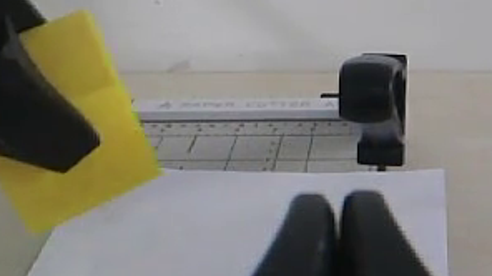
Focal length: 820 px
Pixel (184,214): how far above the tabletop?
Roughly 39 mm.

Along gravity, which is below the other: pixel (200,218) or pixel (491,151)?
Pixel (491,151).

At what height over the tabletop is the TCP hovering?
Roughly 229 mm.

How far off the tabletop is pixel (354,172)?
Roughly 36 mm.

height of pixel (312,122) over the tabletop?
Roughly 39 mm.

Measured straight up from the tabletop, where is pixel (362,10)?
Roughly 56 mm.

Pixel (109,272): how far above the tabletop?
Roughly 38 mm.

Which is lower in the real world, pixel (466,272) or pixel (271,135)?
Pixel (466,272).

